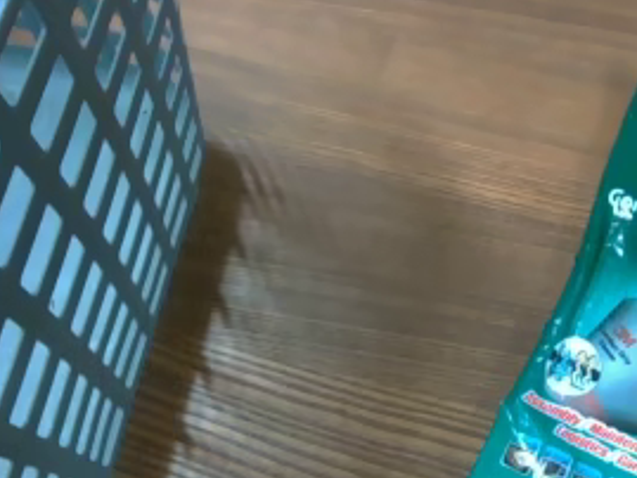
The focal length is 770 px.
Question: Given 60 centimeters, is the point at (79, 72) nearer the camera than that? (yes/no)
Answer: yes

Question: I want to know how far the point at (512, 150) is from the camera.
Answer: about 45.6 centimeters

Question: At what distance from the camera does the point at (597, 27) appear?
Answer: about 48.8 centimeters

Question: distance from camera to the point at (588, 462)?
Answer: about 36.1 centimeters

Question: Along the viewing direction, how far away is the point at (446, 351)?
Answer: about 40.8 centimeters

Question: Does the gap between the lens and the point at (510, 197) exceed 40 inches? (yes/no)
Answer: no

